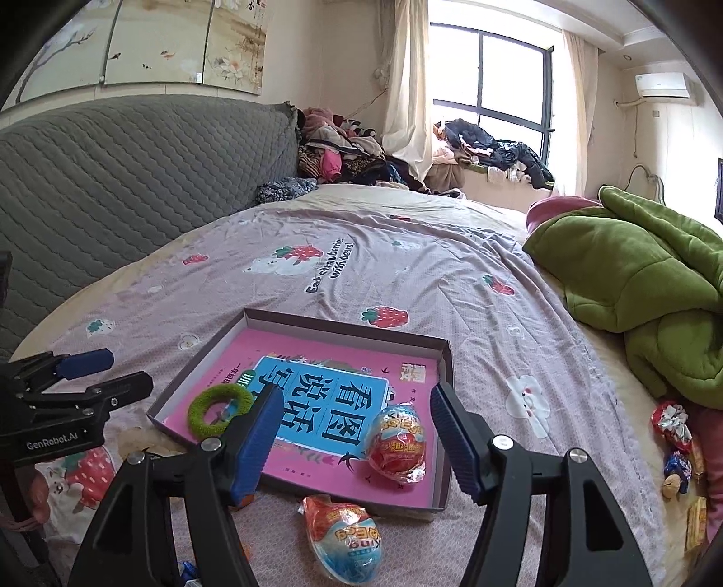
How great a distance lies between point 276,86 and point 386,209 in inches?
58.22

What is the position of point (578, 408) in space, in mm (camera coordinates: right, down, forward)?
(283, 119, 260)

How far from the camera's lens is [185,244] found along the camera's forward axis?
0.69 metres

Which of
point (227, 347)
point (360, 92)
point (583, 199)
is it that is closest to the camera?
point (227, 347)

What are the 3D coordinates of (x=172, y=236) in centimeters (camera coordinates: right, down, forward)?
(-65.1, -27.7, 78.2)

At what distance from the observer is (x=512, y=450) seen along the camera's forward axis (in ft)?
0.22

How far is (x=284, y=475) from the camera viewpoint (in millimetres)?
216

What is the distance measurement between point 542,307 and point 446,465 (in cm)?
39.9

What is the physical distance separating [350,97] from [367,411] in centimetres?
279.2

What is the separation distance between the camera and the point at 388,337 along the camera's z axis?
0.37m

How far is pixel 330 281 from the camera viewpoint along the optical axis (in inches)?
20.52

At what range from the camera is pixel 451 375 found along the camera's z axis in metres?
0.30

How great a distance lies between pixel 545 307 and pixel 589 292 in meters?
0.17

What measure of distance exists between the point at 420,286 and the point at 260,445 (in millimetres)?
469

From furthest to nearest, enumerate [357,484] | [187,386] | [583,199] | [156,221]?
[156,221] → [583,199] → [187,386] → [357,484]

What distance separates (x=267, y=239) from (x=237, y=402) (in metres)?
0.54

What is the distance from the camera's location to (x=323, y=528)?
14.5 centimetres

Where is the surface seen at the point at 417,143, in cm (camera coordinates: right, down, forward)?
(50.6, -148.5, 202.2)

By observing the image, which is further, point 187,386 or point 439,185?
point 439,185

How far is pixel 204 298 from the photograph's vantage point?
1.501ft

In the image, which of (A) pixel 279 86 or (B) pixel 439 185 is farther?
(B) pixel 439 185

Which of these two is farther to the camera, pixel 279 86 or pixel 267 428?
pixel 279 86

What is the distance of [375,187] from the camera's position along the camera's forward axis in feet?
5.01
